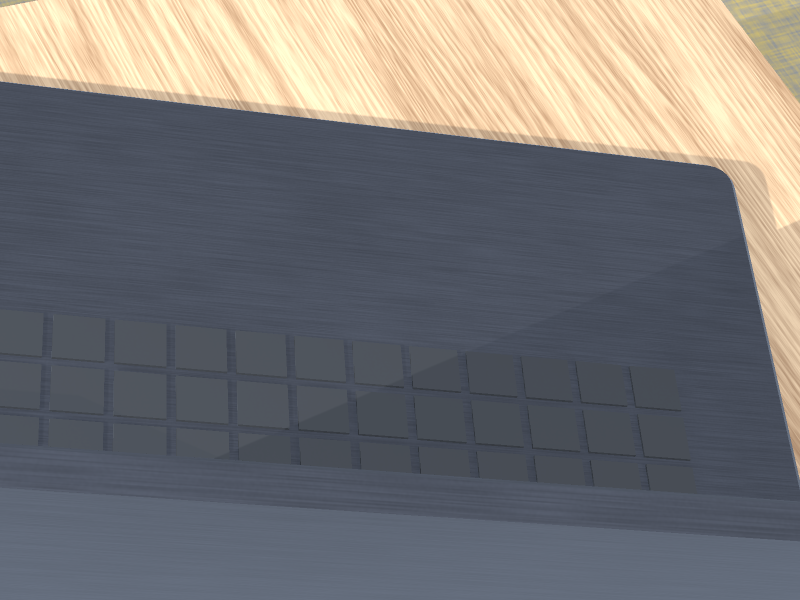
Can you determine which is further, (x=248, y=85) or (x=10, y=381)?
(x=248, y=85)

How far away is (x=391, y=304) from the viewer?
634mm

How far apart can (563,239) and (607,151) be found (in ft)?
0.204

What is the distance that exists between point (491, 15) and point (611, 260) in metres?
0.127

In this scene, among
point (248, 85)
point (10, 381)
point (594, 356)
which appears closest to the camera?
point (10, 381)

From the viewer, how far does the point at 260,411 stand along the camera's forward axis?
595 millimetres

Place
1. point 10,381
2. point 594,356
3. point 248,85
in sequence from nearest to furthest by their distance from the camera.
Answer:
point 10,381 → point 594,356 → point 248,85

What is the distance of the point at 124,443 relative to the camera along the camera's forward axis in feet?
1.888

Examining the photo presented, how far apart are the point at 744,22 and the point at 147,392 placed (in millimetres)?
1655

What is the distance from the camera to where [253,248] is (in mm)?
633

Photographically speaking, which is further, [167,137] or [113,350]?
[167,137]

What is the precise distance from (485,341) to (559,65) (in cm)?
15.0

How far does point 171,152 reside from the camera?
0.647m

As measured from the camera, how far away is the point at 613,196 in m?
0.688

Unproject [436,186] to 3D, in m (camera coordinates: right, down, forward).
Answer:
(0.013, -0.039, 0.669)

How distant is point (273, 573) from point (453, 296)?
272 millimetres

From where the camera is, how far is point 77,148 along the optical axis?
25.12 inches

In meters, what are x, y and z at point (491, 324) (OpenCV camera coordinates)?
(0.030, 0.008, 0.640)

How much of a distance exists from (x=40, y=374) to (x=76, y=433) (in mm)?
23

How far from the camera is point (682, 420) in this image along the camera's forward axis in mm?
635

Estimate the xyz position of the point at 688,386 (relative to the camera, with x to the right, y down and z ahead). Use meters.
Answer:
(0.096, 0.029, 0.646)

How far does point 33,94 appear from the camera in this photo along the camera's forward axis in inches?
25.46

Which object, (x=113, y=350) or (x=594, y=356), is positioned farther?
(x=594, y=356)
